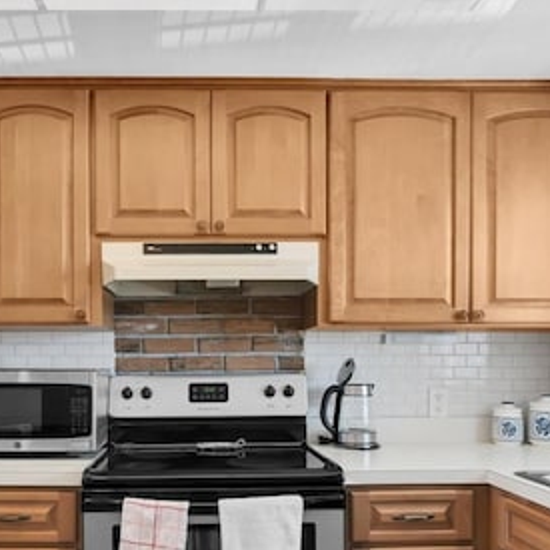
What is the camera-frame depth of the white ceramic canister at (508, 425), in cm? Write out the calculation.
Opposite edges: (508, 401), (508, 444)
True span across the view ≈ 16.6 cm
Span in pixels = 444 - 401 = 43 px
Focal length ≈ 710 px
Distance = focal length · true span / span in pixels = 710 · 16.6 / 43 = 274.1 cm
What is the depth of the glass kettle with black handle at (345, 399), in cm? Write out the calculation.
Opposite edges: (348, 358), (348, 448)
True span across the view ≈ 33.5 cm
Span in pixels = 448 - 358 = 90 px
Distance = focal length · true span / span in pixels = 710 · 33.5 / 90 = 264.3 cm
